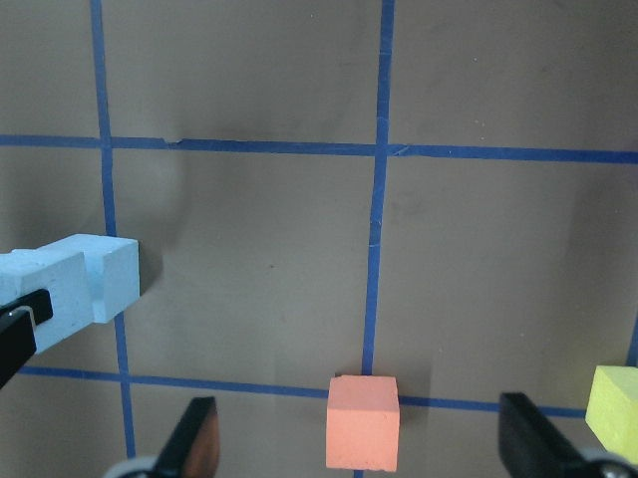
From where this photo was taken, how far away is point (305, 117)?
0.389 m.
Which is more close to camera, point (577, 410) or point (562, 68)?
Point (562, 68).
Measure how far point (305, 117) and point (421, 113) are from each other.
0.096 m.
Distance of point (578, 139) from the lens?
0.373 m.
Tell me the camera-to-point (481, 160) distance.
0.385 m.
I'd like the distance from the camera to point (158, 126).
0.404 m.
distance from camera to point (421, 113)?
0.380 m.
